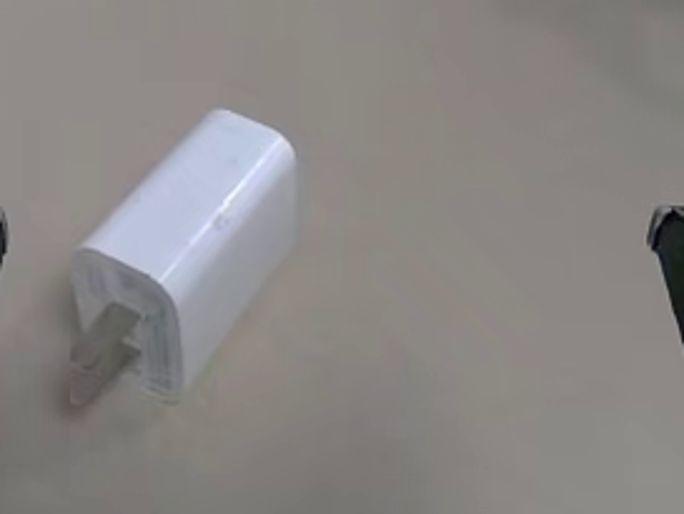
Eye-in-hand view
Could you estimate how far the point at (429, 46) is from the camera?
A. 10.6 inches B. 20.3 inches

A

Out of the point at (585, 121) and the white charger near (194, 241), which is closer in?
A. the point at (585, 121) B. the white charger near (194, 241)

B

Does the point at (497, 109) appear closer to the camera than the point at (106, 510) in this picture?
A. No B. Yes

A

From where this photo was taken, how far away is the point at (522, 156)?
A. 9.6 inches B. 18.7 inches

A

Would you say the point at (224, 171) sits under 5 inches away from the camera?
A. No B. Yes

A

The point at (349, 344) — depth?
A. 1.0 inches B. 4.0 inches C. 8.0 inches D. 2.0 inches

C

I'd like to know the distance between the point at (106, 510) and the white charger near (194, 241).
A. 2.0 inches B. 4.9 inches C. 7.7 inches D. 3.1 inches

A

